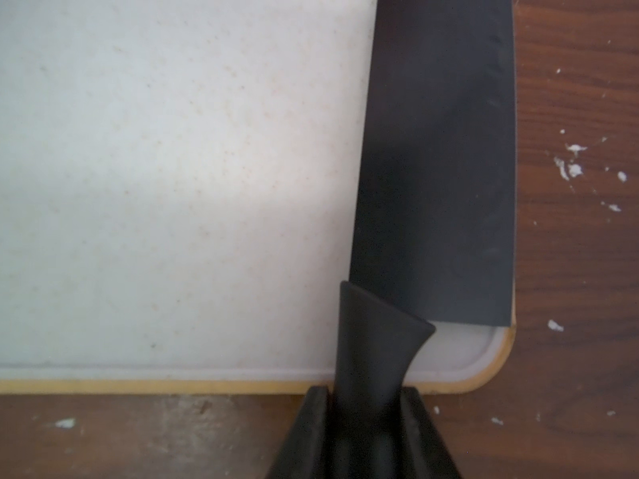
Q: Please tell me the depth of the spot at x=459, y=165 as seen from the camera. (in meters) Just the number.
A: 0.105
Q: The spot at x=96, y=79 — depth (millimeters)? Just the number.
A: 119
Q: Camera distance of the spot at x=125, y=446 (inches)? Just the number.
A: 4.1
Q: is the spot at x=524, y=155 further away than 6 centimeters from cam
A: yep
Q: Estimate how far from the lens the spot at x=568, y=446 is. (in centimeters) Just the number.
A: 10.0
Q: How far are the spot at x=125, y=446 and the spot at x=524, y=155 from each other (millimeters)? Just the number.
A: 196
